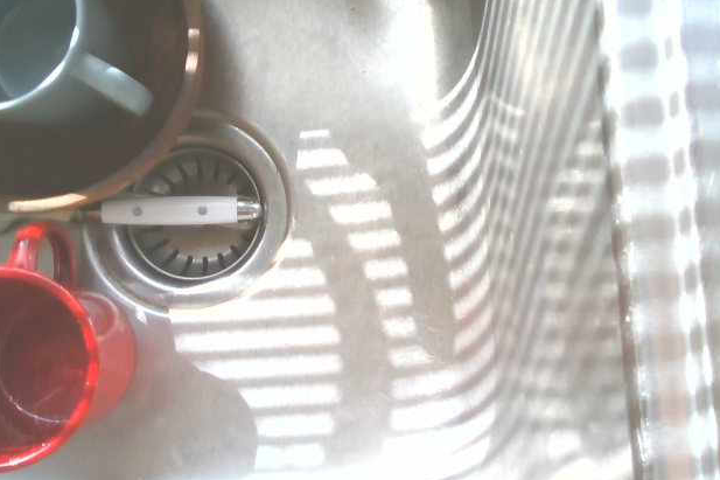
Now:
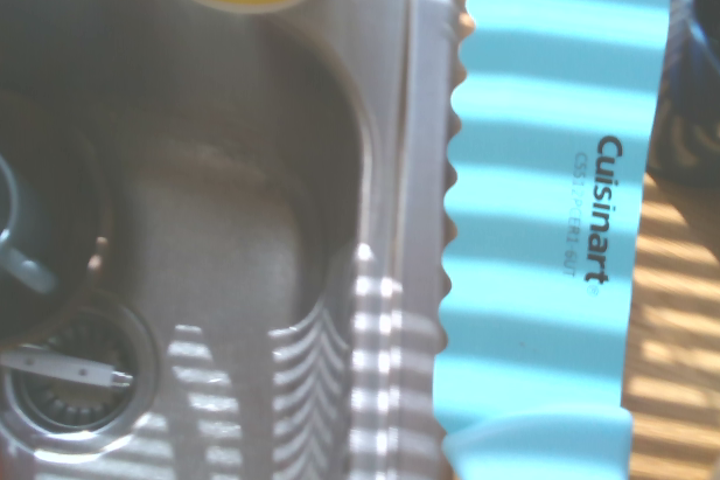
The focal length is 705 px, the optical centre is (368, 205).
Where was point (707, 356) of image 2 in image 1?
out of view
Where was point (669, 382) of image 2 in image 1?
out of view
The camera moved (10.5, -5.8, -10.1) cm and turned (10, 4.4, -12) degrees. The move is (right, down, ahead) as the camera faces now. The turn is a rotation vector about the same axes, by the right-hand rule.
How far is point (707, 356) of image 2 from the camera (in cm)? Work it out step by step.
Match in image 1: out of view, so can't triangulate
Estimated depth ≈ 53.5 cm
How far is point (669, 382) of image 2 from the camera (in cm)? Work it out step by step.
Match in image 1: out of view, so can't triangulate
Estimated depth ≈ 52.8 cm
